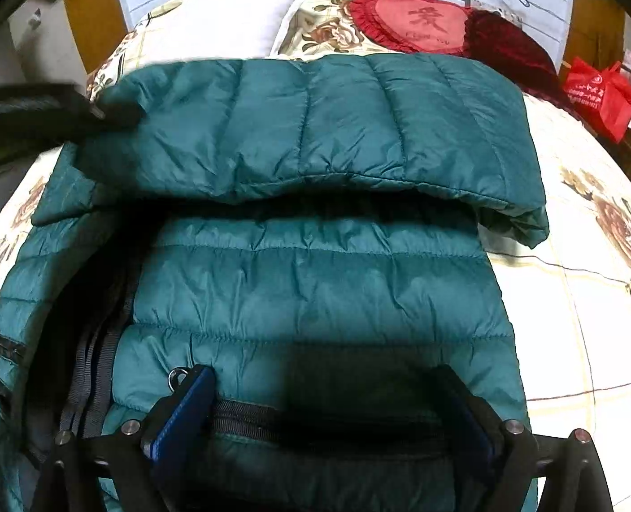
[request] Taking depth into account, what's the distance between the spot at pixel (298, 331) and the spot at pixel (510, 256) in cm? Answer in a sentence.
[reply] The direct distance between the spot at pixel (298, 331) and the spot at pixel (510, 256) works out to 15.7cm.
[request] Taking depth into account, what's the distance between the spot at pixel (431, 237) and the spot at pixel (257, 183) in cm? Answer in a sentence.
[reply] The direct distance between the spot at pixel (431, 237) and the spot at pixel (257, 183) works out to 9.8cm.
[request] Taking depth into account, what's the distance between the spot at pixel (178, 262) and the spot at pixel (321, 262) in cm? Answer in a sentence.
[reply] The direct distance between the spot at pixel (178, 262) and the spot at pixel (321, 262) works out to 7.8cm.
